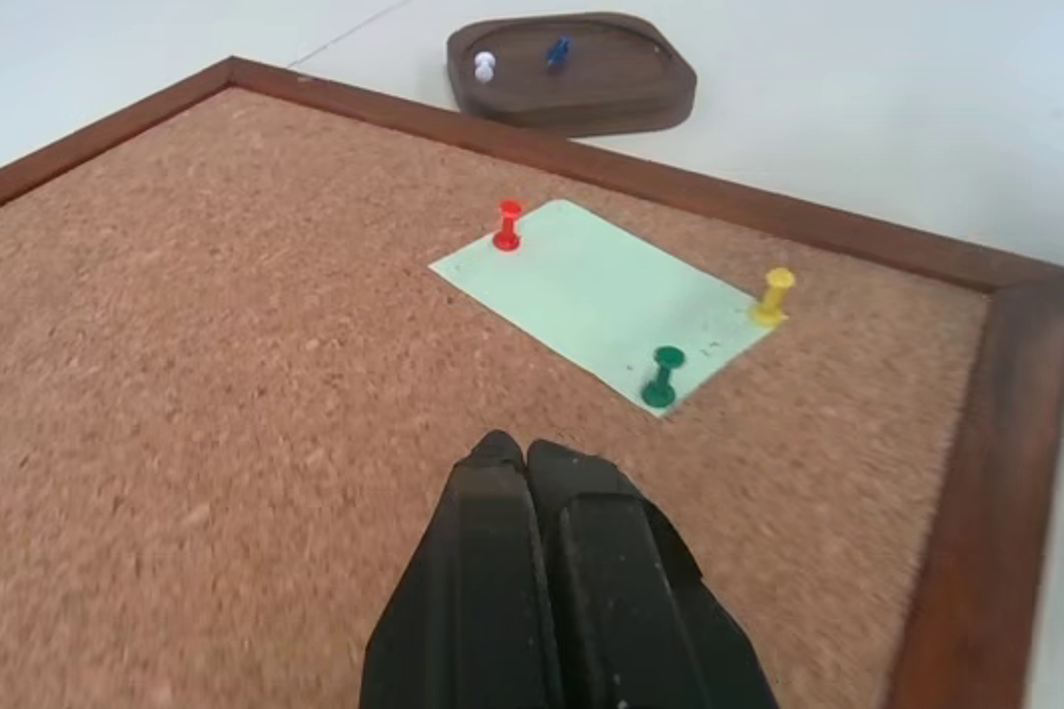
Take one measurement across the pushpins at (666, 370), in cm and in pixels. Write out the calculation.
True size ≈ 1.4 cm
Edge pixels: (653, 408), (675, 348)
Apparent size = √((675 − 653)² + (408 − 348)²) = 64 px
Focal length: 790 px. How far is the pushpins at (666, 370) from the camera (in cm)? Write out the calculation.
Depth = focal length × true size / apparent size = 790 × 1.4 / 64 = 17.3 cm
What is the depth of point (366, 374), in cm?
17.3
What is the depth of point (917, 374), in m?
0.17
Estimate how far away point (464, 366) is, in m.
0.17
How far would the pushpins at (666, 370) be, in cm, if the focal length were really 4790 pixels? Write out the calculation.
Depth = focal length × true size / apparent size = 4790 × 1.4 / 64 = 104.8 cm
